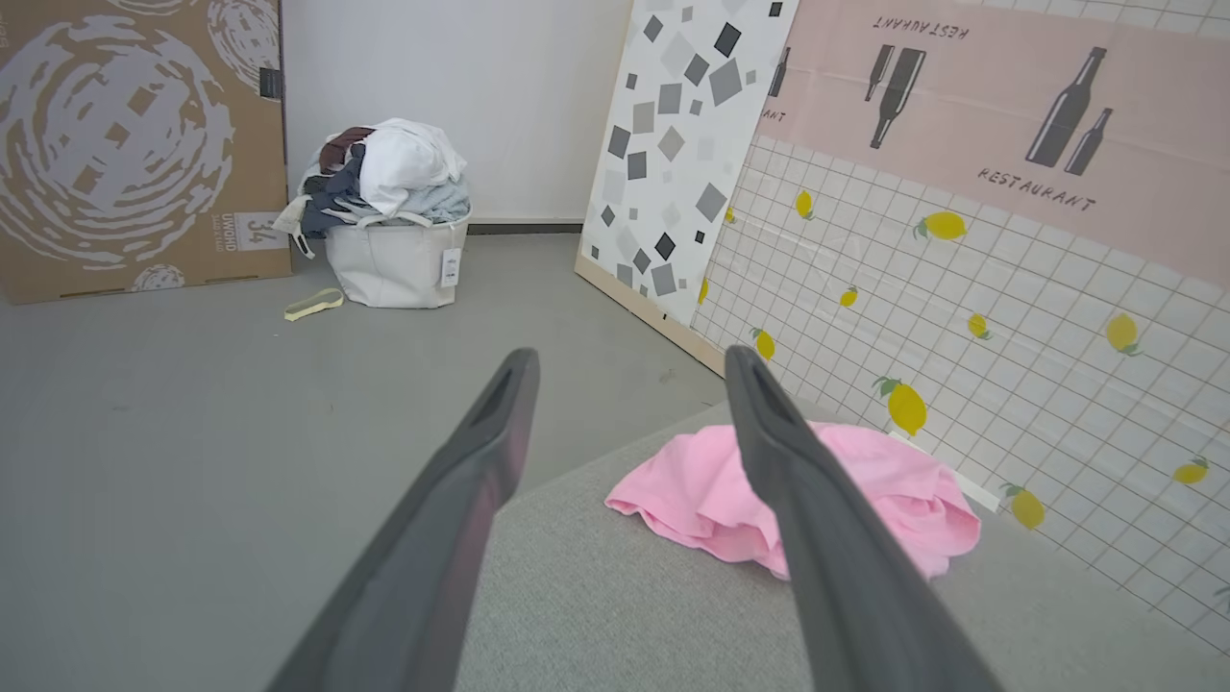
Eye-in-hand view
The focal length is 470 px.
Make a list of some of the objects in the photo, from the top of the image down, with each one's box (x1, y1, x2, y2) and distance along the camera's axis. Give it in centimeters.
1. white patterned board: [582, 0, 797, 324], 119.8 cm
2. pile of clothes: [274, 118, 471, 258], 107.4 cm
3. white laundry basket: [326, 214, 470, 309], 120.4 cm
4. yellow strap: [283, 288, 344, 322], 122.3 cm
5. pink cloth: [605, 423, 980, 579], 34.9 cm

